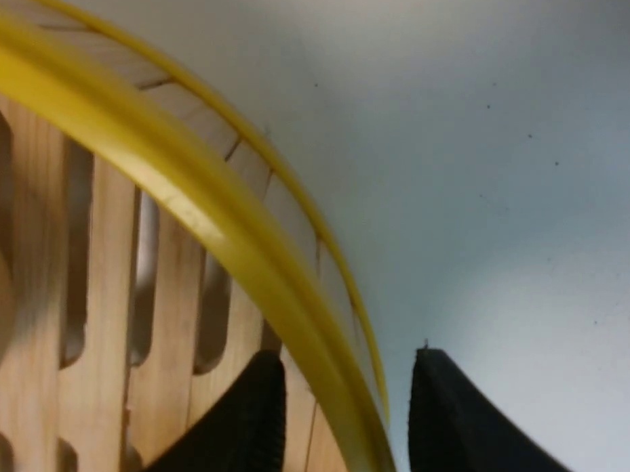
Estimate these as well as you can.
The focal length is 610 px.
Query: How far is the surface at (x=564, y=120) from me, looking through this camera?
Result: 5.7 inches
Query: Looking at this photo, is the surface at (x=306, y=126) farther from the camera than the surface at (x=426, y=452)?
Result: Yes
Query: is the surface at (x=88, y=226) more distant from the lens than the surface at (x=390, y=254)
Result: No
